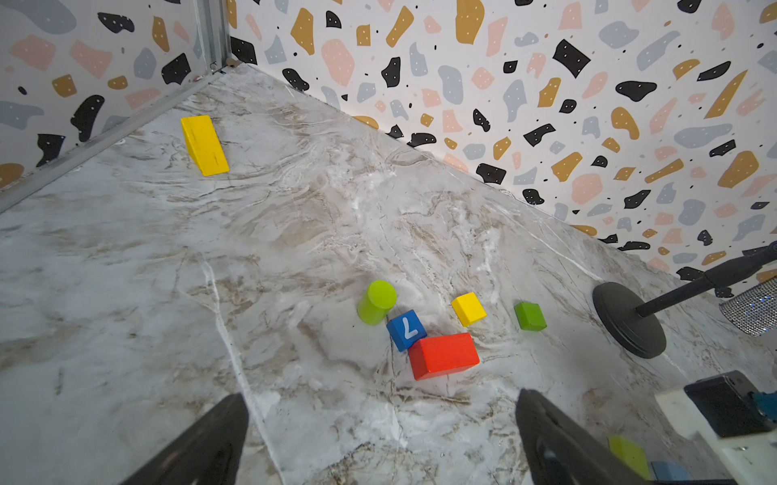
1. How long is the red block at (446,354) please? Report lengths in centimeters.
about 6.6 centimeters
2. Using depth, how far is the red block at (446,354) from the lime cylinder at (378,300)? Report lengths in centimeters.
about 8.1 centimeters
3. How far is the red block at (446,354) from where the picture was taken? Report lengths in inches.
about 10.3 inches
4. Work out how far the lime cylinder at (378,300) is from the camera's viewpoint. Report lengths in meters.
about 0.258 meters
